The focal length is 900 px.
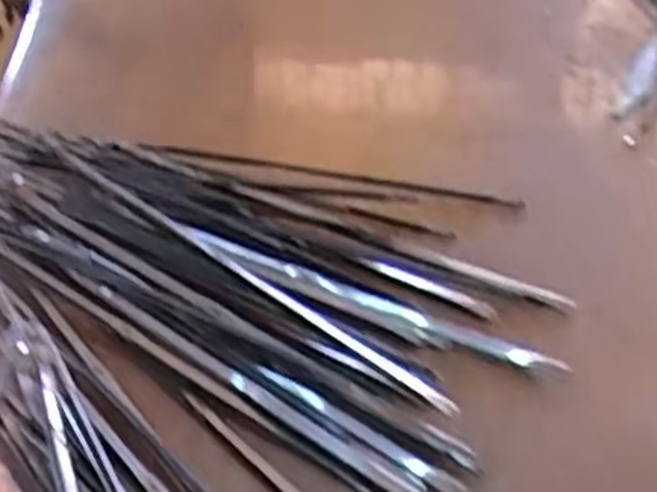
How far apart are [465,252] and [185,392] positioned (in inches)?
4.83

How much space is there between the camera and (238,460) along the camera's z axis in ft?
0.92

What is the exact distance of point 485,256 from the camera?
0.35 meters

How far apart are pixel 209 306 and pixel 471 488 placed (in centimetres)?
9.9

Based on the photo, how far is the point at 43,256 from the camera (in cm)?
31.3

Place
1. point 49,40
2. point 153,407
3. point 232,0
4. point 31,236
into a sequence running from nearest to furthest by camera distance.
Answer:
point 153,407 → point 31,236 → point 49,40 → point 232,0

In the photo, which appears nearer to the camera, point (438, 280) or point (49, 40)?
point (438, 280)

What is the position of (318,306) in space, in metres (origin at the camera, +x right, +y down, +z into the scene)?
(-0.004, 0.020, 0.313)

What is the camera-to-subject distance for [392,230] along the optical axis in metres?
0.35

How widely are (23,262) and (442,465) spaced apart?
15.6cm

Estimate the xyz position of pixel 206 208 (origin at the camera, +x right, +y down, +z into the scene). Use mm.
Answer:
(-47, -14, 345)

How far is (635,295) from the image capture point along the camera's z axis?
1.149 ft

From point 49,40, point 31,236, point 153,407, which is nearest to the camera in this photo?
point 153,407

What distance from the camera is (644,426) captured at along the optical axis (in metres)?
0.31

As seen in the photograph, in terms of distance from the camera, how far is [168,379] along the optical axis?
0.961 feet

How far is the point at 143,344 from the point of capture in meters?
0.30

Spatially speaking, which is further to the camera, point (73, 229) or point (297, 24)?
point (297, 24)

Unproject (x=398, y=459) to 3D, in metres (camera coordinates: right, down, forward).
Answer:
(0.020, 0.064, 0.285)

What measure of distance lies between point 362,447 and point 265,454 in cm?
3.0

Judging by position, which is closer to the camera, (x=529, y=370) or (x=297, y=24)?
(x=529, y=370)

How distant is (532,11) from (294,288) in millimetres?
232

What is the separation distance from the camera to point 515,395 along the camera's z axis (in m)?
0.31
